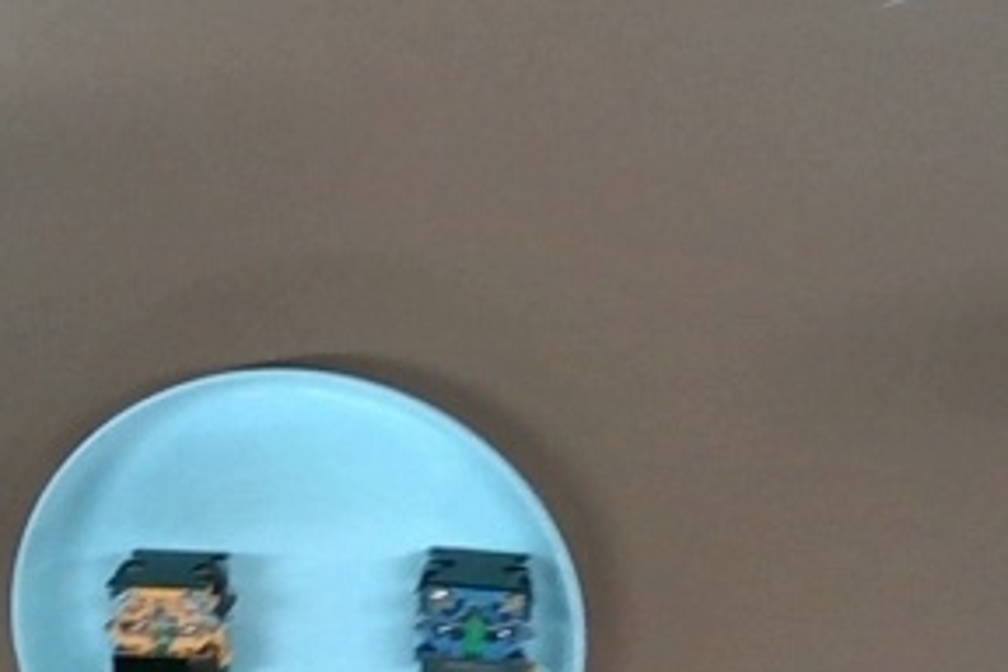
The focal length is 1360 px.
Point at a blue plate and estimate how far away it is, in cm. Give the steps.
Pixel: (327, 481)
Endpoints: (15, 624), (582, 624)
Span in the image = 582 - 15 = 567 px
Real span ≈ 18.5 cm
Depth = focal length × real span / span in the image = 1360 × 18.5 / 567 = 44.4 cm
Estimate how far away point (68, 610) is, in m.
0.451
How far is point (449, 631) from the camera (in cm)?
41.9
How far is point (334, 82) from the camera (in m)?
0.393
